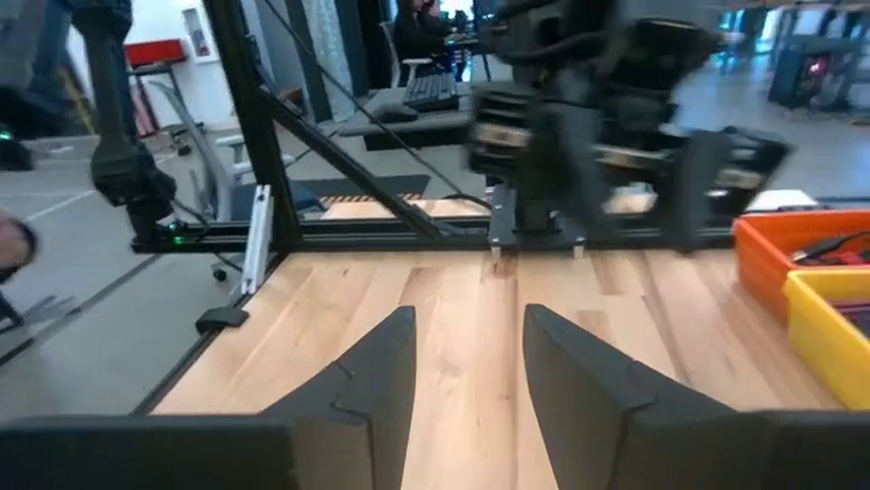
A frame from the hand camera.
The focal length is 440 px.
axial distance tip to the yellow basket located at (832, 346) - 0.189 metres
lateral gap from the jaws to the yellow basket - right: 0.293 metres
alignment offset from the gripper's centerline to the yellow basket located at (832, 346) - right: 0.293 metres / down: 0.130 metres
